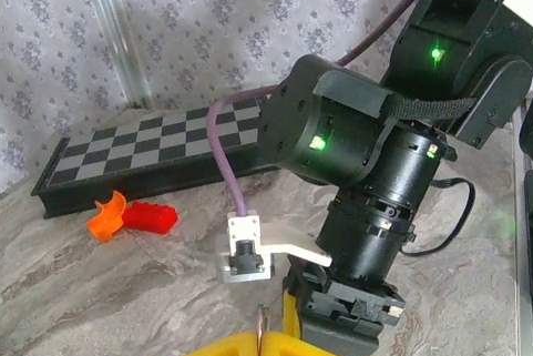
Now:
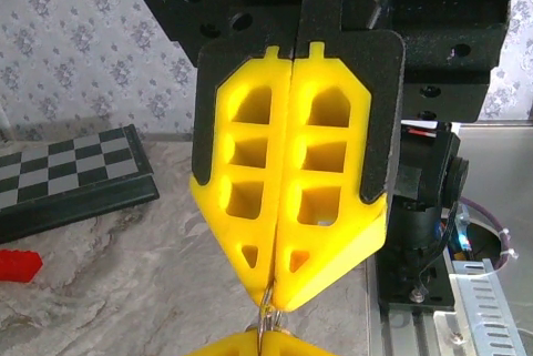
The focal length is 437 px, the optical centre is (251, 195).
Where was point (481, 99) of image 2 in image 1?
moved
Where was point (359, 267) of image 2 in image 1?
[506, 254]
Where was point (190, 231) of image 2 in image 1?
[318, 200]
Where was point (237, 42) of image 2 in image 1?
moved
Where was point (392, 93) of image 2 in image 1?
moved
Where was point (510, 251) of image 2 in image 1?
out of view
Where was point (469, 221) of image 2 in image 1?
out of view
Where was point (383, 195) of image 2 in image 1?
moved
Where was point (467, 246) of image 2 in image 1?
out of view
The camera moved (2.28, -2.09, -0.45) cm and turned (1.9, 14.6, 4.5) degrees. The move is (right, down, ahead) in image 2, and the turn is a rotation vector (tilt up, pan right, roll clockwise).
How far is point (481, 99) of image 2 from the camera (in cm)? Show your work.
Match in image 1: it moved, so can't triangulate
Depth ≈ 13.9 cm
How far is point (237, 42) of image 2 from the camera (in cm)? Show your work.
Match in image 1: it moved, so can't triangulate
Depth ≈ 11.3 cm
